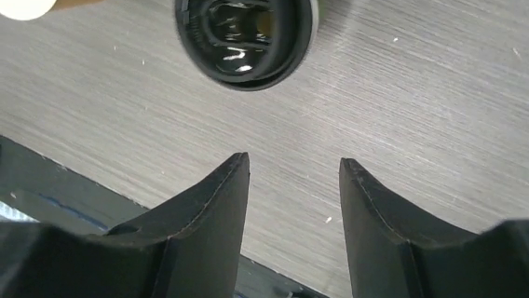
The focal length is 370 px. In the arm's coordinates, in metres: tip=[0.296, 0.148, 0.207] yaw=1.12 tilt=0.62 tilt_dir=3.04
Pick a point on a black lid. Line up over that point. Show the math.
Black lid: at (243, 9)
Going straight down, the gripper lands at: (347, 81)
Offset right in the image ≈ -0.048 m
Offset up in the image ≈ 0.061 m
Image right, in the arm's axes = (cos(yaw), sin(yaw)) = (cos(1.12), sin(1.12)) = (0.436, 0.900)
Image up, in the arm's axes = (-sin(yaw), cos(yaw)) = (-0.900, 0.436)
Move = offset right * image right + offset up * image up = -0.048 * (0.436, 0.900) + 0.061 * (-0.900, 0.436) = (-0.076, -0.017) m
Goal = tip + move = (0.296, 0.148) + (-0.076, -0.017) = (0.220, 0.131) m
Distance to move = sqrt((-0.076)^2 + (-0.017)^2) = 0.078 m
Lined up already (within 0.02 m)? 0.078 >= 0.02, so no
